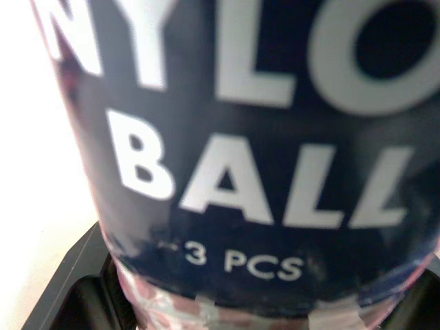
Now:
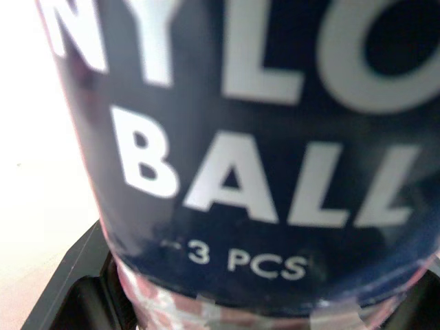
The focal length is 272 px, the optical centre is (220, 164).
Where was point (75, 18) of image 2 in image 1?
moved
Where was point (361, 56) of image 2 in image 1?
moved
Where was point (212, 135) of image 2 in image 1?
moved
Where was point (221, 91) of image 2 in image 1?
moved
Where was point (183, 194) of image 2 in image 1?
moved
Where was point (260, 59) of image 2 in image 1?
moved
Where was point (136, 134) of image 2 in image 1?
moved
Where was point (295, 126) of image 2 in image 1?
moved
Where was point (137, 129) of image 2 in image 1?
moved
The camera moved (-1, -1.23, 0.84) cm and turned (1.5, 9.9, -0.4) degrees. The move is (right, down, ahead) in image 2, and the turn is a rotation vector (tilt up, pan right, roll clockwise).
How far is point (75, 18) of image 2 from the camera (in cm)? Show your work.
Match in image 1: it moved, so can't triangulate
Depth ≈ 3.8 cm
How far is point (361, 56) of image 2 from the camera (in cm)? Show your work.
Match in image 1: it moved, so can't triangulate
Depth ≈ 3.3 cm
